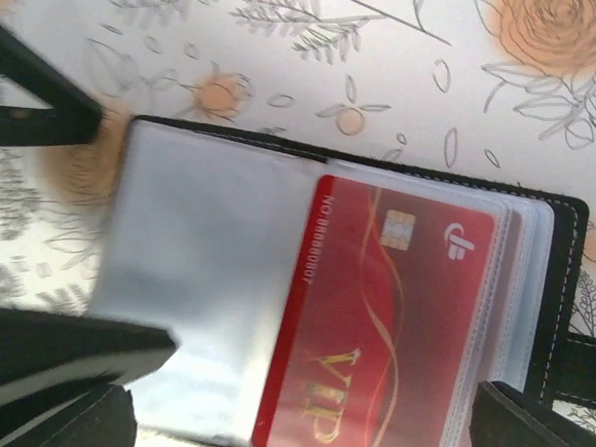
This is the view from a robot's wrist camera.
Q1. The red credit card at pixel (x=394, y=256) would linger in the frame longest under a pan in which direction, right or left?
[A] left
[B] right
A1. B

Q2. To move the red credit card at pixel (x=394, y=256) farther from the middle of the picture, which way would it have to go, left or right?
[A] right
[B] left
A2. A

